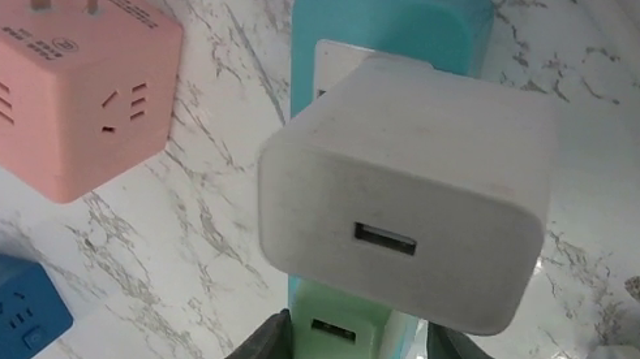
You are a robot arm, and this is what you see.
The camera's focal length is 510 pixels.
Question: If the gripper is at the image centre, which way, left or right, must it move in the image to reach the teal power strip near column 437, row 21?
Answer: right

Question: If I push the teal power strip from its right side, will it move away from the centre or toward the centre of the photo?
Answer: toward the centre

